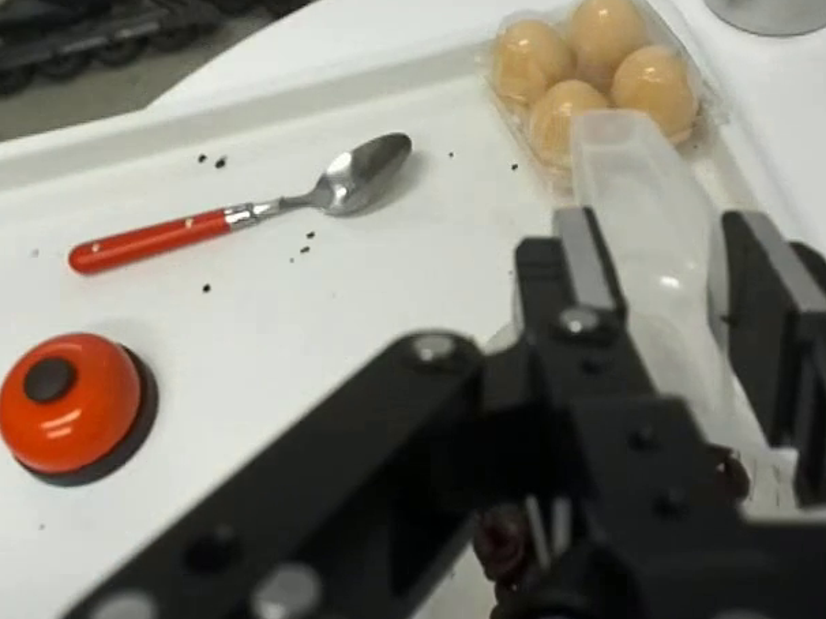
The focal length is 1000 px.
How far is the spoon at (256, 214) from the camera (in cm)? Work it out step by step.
Actual size ≈ 17.7 cm
Edge pixels: (88, 275), (402, 162)
Apparent size = √((402 - 88)² + (275 - 162)²) = 334 px
Distance = focal length × actual size / apparent size = 1000 × 17.7 / 334 = 53.0 cm
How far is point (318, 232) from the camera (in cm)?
53.2
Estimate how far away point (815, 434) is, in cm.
13.1
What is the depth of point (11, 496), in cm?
46.1
